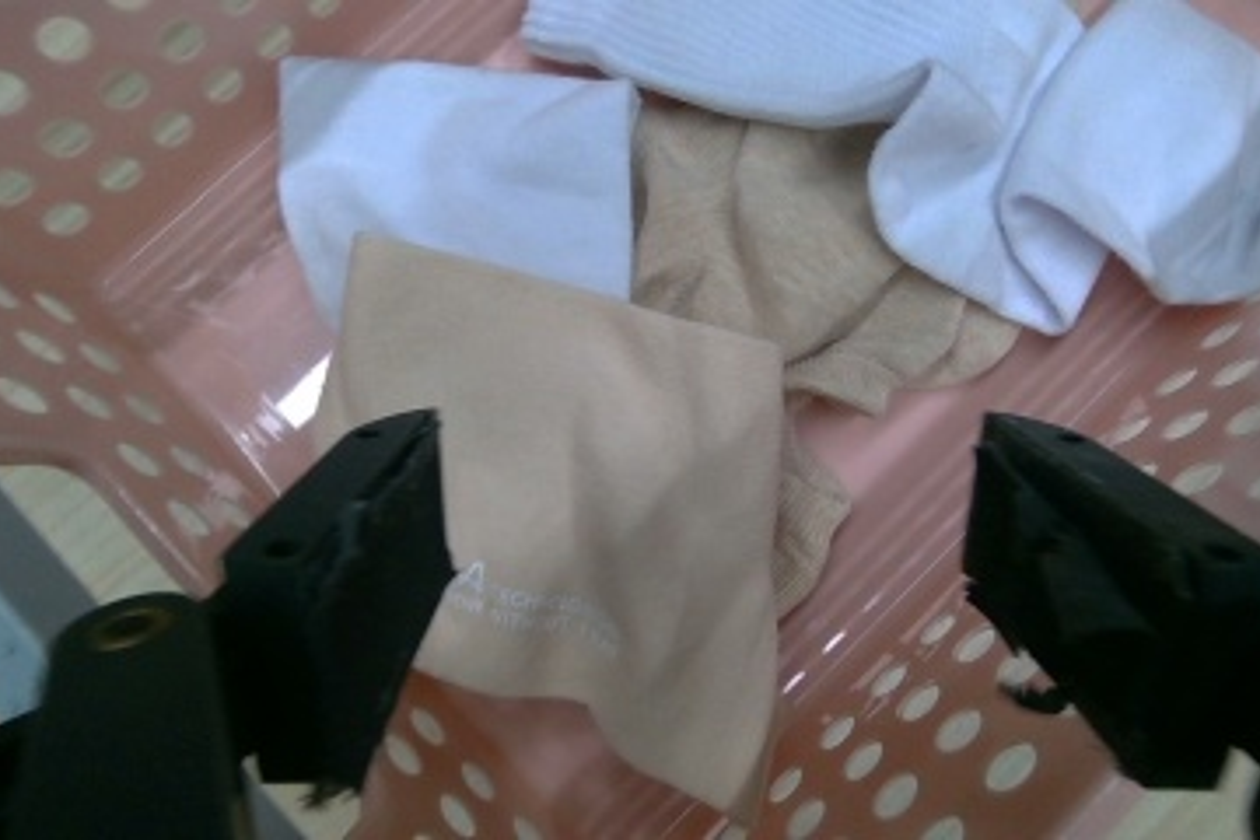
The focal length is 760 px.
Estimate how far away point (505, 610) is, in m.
0.14
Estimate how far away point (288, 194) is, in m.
0.17
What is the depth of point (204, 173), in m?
0.18
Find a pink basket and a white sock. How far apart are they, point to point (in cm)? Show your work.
Pink basket: pixel (117, 341), depth ≈ 17.4 cm
White sock: pixel (460, 159), depth ≈ 17.0 cm
Gap in the image plane ≈ 9.0 cm
Depth gap = 17.4 − 17.0 = 0.4 cm
Distance = √(gap in the image plane² + depth gap²) = √(9.0² + 0.4²) = 9.0 cm
